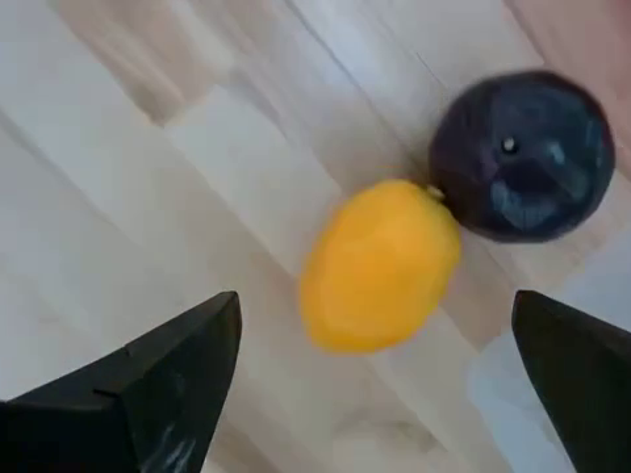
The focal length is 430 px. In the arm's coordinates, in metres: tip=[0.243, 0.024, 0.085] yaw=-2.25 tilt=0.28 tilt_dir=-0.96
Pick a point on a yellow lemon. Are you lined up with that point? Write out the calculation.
Yellow lemon: pixel (387, 251)
Spot straight below the gripper: (356, 280)
Error right in the picture ≈ 0.011 m
Error up in the picture ≈ 0.010 m
Picture right, in the arm's axes = (cos(yaw), sin(yaw)) = (cos(-2.25), sin(-2.25)) = (-0.628, -0.778)
Picture up, in the arm's axes = (-sin(yaw), cos(yaw)) = (0.778, -0.628)
Move = error right × picture right + error up × picture up = 0.011 × (-0.628, -0.778) + 0.010 × (0.778, -0.628) = (0.001, -0.015) m
Target = tip + move = (0.243, 0.024) + (0.001, -0.015) = (0.244, 0.009) m
Length of the move = √(0.001² + (-0.015)²) = 0.015 m
Lined up (within 0.02 m)? 0.015 < 0.02, so yes
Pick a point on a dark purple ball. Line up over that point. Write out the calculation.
Dark purple ball: pixel (521, 151)
Spot straight below the gripper: (356, 280)
Error right in the picture ≈ 0.057 m
Error up in the picture ≈ 0.046 m
Picture right, in the arm's axes = (cos(yaw), sin(yaw)) = (cos(-2.25), sin(-2.25)) = (-0.628, -0.778)
Picture up, in the arm's axes = (-sin(yaw), cos(yaw)) = (0.778, -0.628)
Move = error right × picture right + error up × picture up = 0.057 × (-0.628, -0.778) + 0.046 × (0.778, -0.628) = (0.000, -0.073) m
Target = tip + move = (0.243, 0.024) + (0.000, -0.073) = (0.243, -0.049) m
Length of the move = √(0.000² + (-0.073)²) = 0.073 m
Lined up already (within 0.02 m)? 0.073 ≥ 0.02, so no
